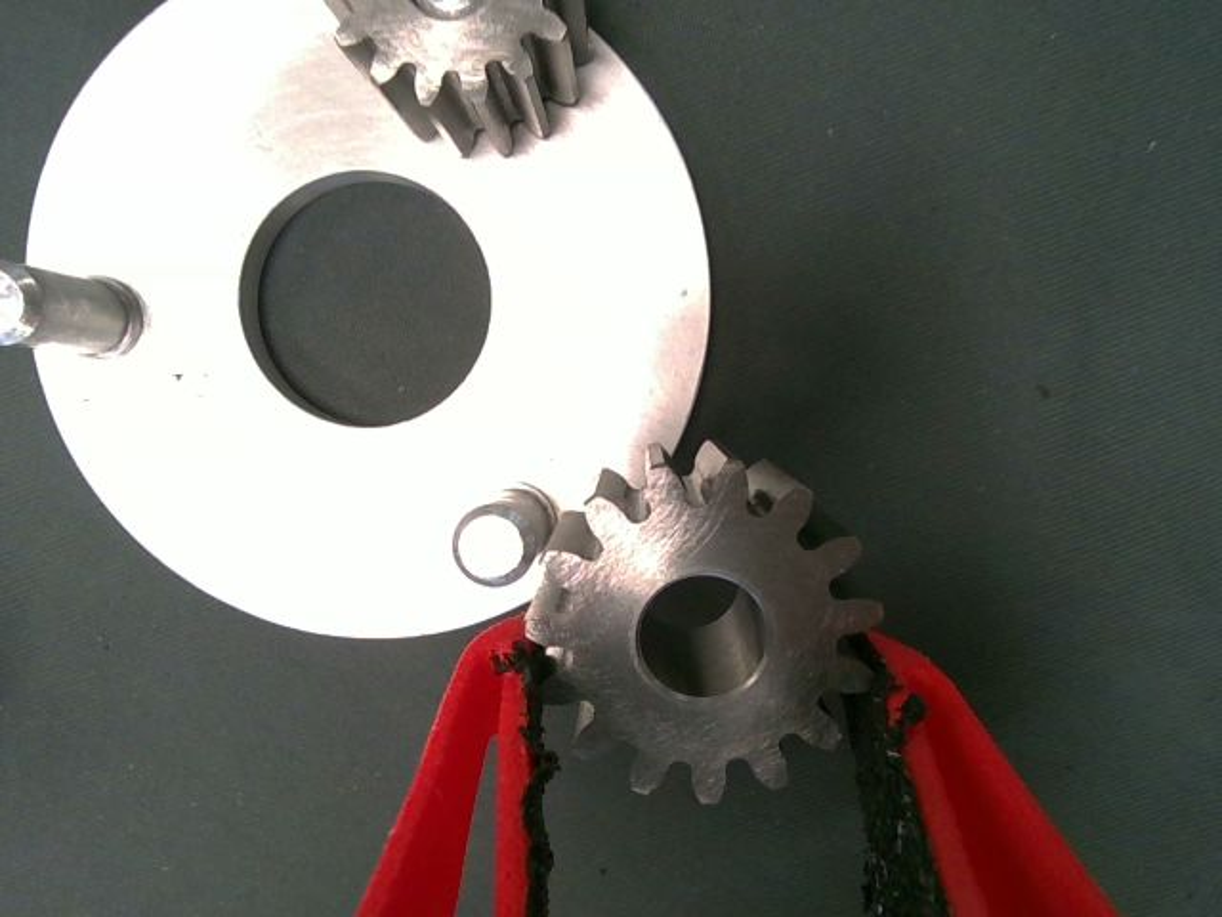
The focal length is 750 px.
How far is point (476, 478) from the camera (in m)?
0.147
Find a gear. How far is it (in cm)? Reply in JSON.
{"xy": [707, 696], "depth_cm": 8.6}
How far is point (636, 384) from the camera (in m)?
0.145
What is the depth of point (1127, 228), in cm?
14.8
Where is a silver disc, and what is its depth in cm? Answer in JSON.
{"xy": [226, 113], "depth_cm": 14.1}
